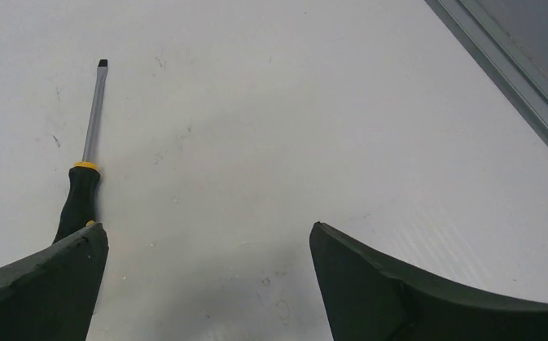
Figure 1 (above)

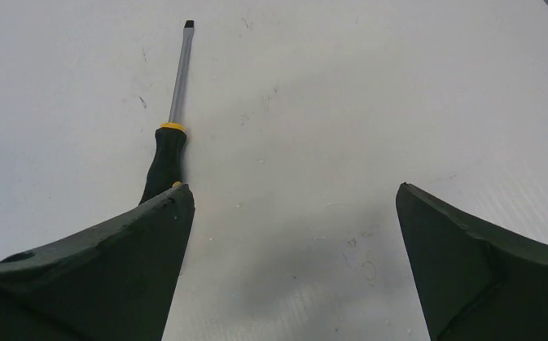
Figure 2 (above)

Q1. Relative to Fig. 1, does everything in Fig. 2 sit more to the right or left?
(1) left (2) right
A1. 2

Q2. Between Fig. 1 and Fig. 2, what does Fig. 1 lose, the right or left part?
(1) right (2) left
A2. 2

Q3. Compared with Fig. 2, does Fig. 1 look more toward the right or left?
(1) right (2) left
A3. 1

